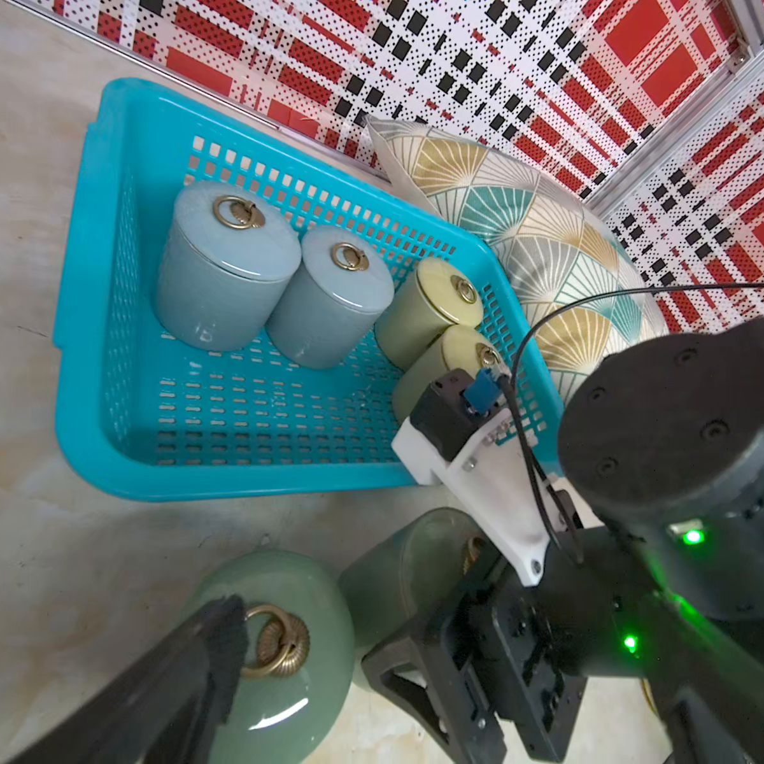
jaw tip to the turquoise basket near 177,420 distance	10.2 in
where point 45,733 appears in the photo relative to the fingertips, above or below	below
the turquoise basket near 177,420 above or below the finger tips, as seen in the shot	above
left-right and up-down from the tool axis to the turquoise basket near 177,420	6.8 in left; 2.5 in down
